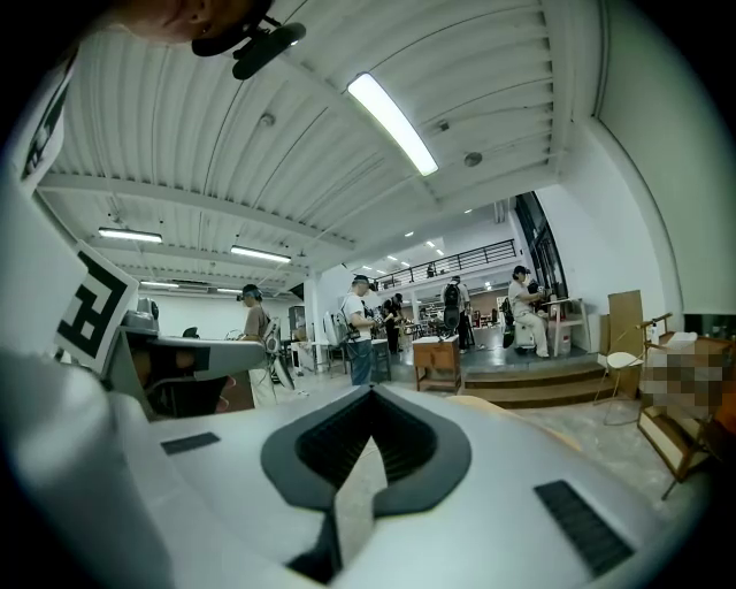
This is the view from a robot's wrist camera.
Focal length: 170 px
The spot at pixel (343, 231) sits 321 cm from the camera.
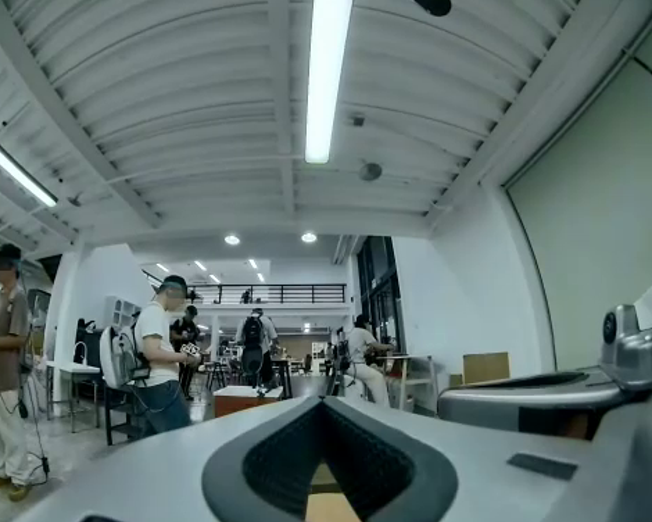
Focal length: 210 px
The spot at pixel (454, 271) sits 233 cm from the camera.
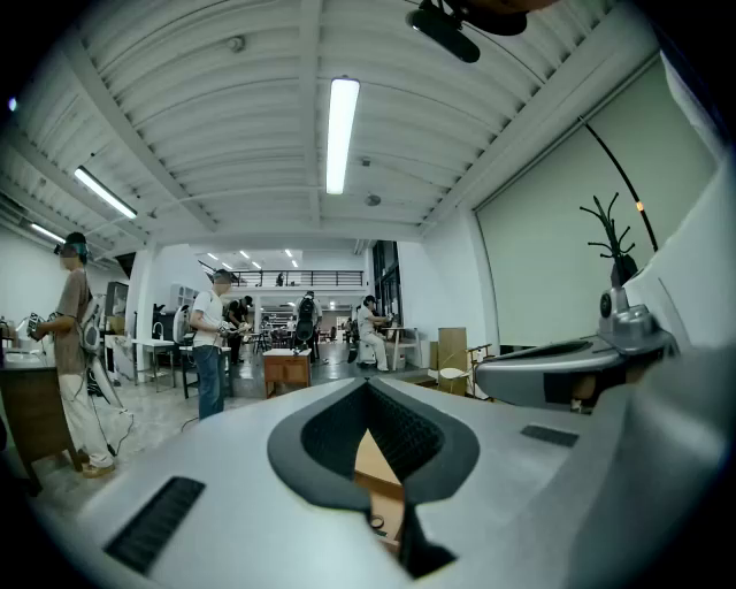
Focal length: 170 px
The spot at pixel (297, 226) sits 263 cm from the camera.
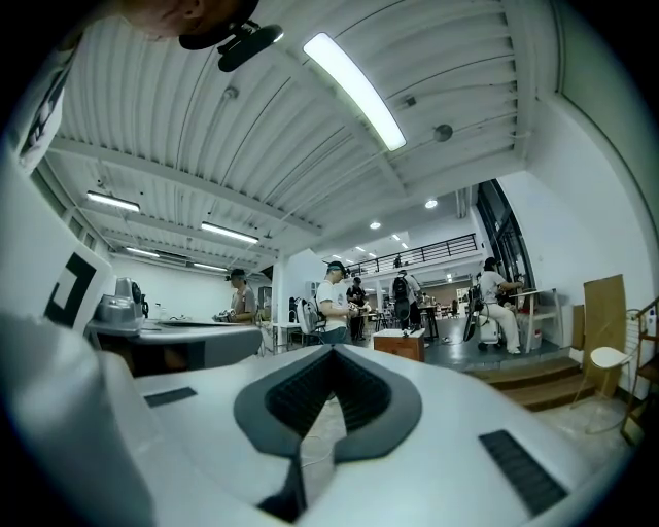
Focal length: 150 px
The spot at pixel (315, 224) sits 323 cm from the camera.
